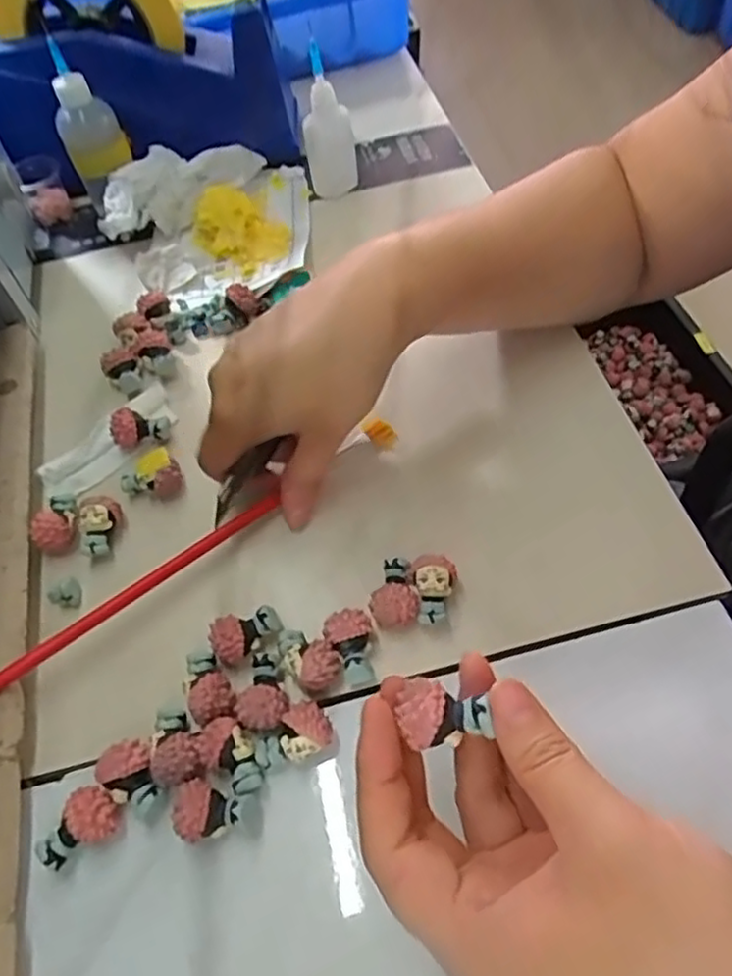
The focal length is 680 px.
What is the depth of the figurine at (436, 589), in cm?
28.8
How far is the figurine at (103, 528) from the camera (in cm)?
32.3
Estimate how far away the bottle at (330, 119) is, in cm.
44.0
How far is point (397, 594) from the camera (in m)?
0.28
